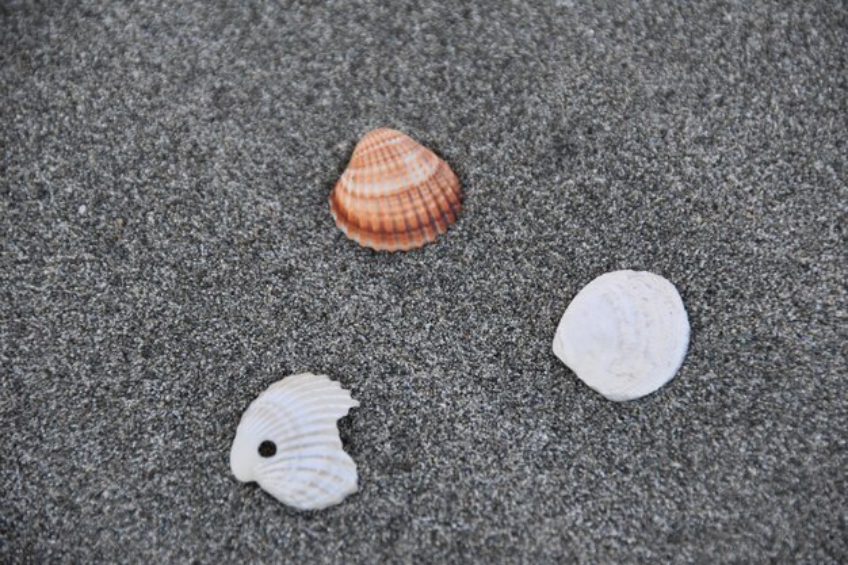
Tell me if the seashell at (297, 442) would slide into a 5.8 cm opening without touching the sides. Yes.
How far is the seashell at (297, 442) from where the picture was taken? 21.0 cm.
